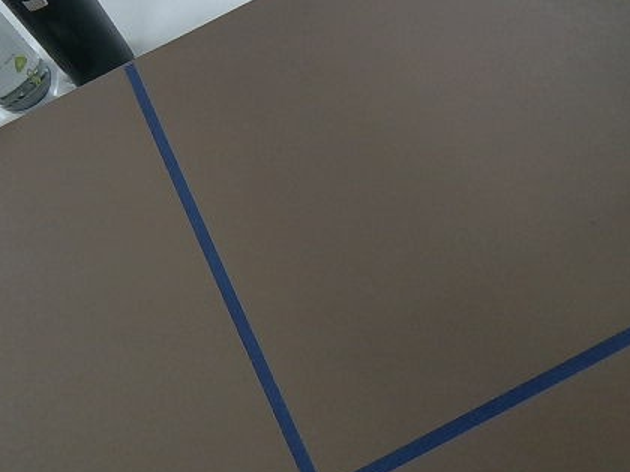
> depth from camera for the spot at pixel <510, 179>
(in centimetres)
It's roughly 52.3 centimetres from the lens.
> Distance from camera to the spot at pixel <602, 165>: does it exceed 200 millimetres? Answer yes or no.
Yes
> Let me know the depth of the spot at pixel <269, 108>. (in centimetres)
Approximately 57.7 centimetres.
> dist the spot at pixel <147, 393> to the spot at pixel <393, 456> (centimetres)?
I'd say 18.0 centimetres.
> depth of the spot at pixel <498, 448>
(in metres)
The depth is 0.459 metres.
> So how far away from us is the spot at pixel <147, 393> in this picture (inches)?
That's 20.0 inches.
